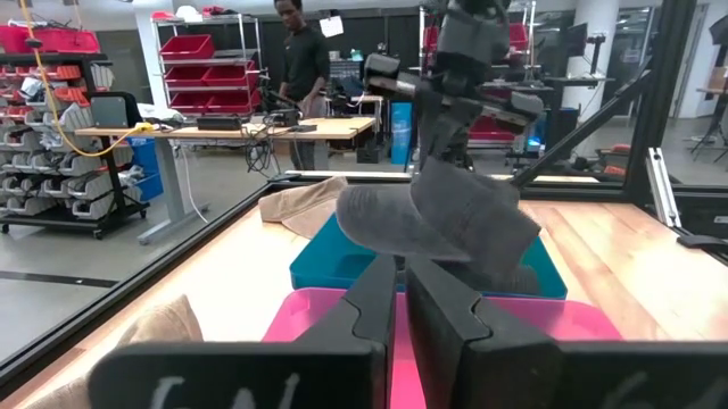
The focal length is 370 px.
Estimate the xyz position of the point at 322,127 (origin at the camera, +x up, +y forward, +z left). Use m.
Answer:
(0.516, 2.366, 0.287)

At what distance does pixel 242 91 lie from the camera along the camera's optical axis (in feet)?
15.932

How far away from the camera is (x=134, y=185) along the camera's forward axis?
3.097 meters

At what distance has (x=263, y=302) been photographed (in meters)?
0.436

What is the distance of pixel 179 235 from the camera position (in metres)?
2.822

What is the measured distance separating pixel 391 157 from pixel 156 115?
2145 millimetres

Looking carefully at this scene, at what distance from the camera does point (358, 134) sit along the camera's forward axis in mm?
2452

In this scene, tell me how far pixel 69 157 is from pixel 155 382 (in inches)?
130.87

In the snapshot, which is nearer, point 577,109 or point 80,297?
point 80,297

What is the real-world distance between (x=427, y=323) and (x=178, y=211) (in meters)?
3.321

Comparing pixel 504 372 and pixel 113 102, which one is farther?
pixel 113 102

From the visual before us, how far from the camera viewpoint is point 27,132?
8.582 ft

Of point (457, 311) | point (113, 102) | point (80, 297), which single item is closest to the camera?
point (457, 311)

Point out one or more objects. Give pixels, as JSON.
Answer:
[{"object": "person", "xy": [302, 68]}]

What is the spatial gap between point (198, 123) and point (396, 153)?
2.011 metres

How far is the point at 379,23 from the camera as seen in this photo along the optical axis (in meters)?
4.411

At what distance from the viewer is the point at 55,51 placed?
7.463 ft

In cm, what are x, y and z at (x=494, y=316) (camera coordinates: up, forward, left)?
(-2.0, 6.7, -2.3)
